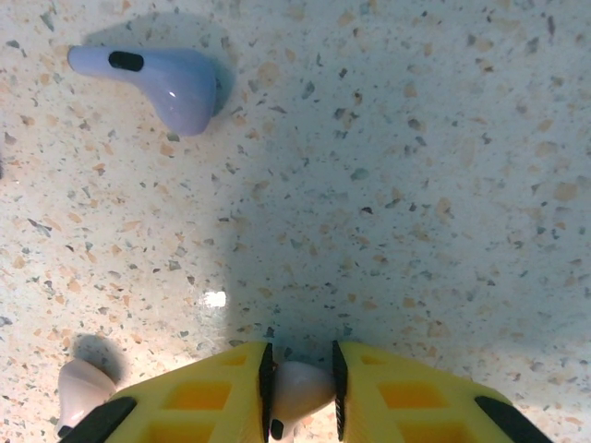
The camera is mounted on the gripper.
Distance of the lilac earbud at (162, 75) from the lens?
Approx. 0.065m.
What's the distance to the spot at (392, 293) from the camera position?
Approx. 0.085m.
Tell me if the pale pinkish earbud at (300, 389) is beyond 0.2m from the camera.
No.
